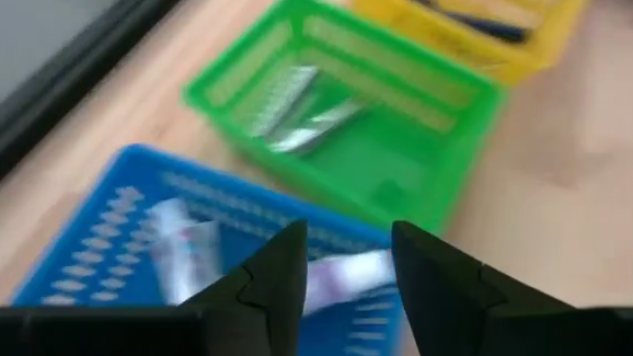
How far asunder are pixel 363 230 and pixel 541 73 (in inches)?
8.83

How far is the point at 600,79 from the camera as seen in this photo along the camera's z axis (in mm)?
278

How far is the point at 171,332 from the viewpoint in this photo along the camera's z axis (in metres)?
0.035

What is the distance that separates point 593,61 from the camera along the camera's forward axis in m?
0.285

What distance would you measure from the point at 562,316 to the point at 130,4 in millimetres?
322

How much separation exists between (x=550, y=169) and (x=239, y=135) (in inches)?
8.23

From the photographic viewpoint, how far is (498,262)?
0.212m

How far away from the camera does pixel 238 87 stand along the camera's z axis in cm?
21.7

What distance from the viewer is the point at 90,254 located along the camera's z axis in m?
0.165

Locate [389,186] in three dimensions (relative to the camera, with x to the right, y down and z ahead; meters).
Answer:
(0.047, 0.006, 0.227)

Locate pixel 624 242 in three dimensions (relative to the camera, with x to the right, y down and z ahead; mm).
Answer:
(194, 41, 220)

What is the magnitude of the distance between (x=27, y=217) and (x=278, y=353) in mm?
219

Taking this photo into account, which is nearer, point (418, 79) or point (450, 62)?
point (450, 62)

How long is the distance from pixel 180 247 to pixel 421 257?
15.5 cm

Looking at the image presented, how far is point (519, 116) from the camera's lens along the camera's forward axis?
0.259 metres

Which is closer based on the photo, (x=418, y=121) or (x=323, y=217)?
(x=323, y=217)

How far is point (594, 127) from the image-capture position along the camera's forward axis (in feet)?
0.843

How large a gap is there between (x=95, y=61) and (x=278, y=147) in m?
0.149

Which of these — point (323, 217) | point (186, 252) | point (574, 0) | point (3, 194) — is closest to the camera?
point (323, 217)

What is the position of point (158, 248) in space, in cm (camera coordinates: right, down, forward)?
(-8.9, 4.0, 20.1)

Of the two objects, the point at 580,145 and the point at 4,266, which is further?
the point at 580,145

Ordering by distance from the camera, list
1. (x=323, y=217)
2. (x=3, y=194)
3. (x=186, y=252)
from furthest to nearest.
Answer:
1. (x=3, y=194)
2. (x=186, y=252)
3. (x=323, y=217)

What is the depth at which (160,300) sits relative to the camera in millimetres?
191
